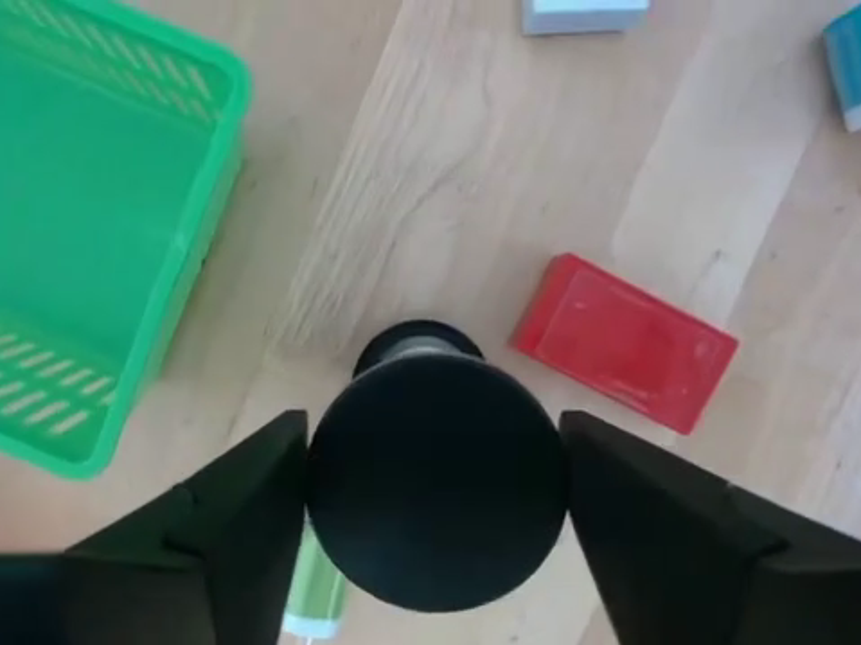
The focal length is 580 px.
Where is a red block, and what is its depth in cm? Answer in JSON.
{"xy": [624, 342], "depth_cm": 17.8}
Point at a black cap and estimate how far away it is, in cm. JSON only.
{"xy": [432, 485], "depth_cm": 9.5}
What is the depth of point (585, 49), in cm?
18.6
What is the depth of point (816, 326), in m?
0.190
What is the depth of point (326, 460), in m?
0.095
